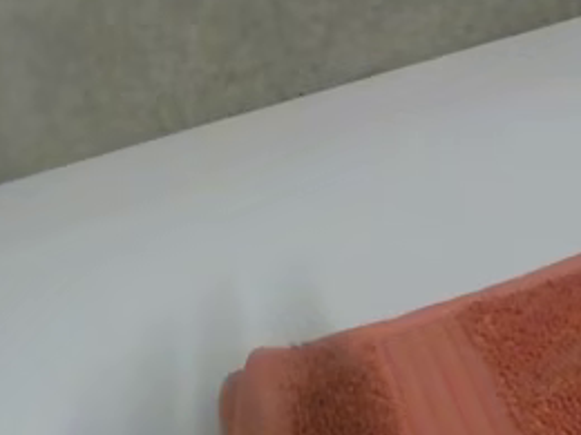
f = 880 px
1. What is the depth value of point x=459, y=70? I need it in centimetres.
Roughly 56 centimetres.
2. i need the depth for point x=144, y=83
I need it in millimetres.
627 millimetres, roughly.
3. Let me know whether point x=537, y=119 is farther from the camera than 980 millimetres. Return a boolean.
False
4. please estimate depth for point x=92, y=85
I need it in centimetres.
The depth is 63 centimetres.
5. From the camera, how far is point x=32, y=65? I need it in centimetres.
Looks like 62 centimetres.
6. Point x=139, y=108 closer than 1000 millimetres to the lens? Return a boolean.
True
